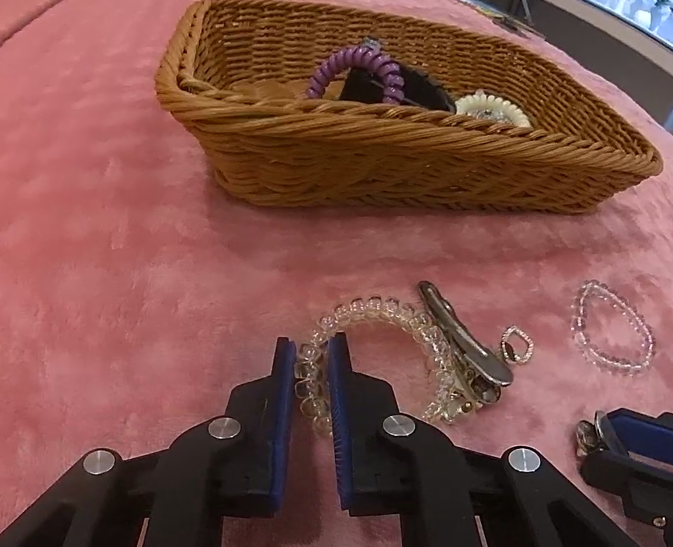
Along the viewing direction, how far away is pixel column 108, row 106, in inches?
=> Approximately 8.5 in
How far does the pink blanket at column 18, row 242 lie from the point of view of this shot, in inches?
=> Approximately 5.3 in
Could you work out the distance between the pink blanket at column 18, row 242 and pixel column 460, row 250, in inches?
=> Approximately 7.9 in
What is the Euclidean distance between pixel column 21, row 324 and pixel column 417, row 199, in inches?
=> Approximately 7.2 in
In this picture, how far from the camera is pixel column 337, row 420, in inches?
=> Approximately 3.4 in
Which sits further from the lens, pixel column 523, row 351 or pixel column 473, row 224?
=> Pixel column 473, row 224
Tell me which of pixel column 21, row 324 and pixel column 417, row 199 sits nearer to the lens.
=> Pixel column 21, row 324
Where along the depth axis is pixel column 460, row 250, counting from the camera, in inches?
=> Approximately 7.3 in
